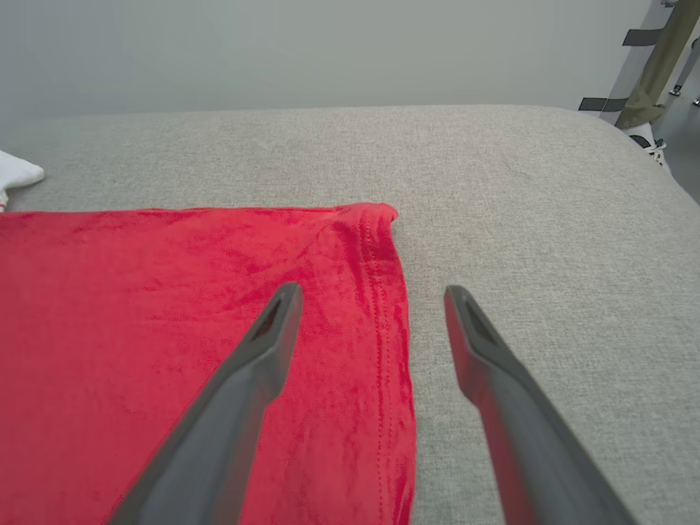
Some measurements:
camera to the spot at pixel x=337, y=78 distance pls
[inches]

20.7 inches

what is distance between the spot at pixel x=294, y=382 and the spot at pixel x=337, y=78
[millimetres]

485 millimetres

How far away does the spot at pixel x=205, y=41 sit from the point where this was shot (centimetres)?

48.3 centimetres

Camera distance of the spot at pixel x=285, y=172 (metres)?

0.283 metres

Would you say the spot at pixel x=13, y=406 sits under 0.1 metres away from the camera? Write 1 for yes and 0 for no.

0

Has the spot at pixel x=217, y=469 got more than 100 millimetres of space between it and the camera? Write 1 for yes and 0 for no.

0

